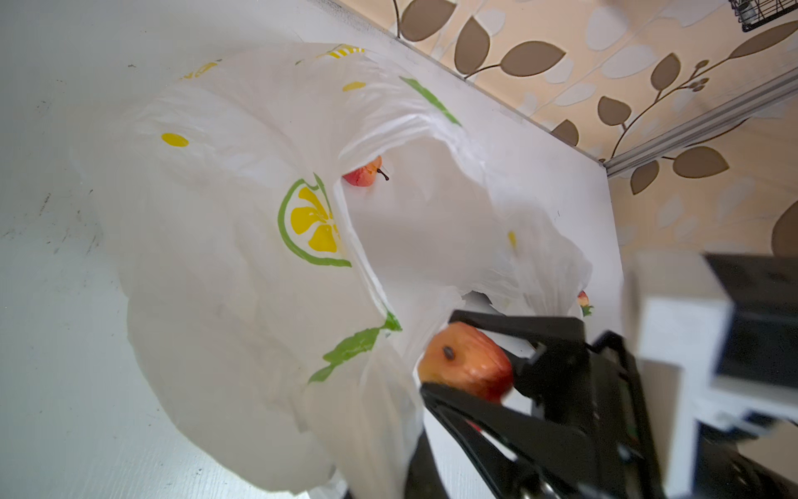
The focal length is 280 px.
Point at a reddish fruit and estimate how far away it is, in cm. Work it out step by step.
Location: (464, 362)
Edges: (427, 348), (512, 372)
Apparent span = √((512 − 427)² + (372 − 348)²) = 88 px
Real span ≈ 4.9 cm
Distance = focal length × real span / apparent span = 280 × 4.9 / 88 = 15.6 cm
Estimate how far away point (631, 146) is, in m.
0.727
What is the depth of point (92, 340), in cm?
23.9
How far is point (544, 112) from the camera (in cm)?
65.4
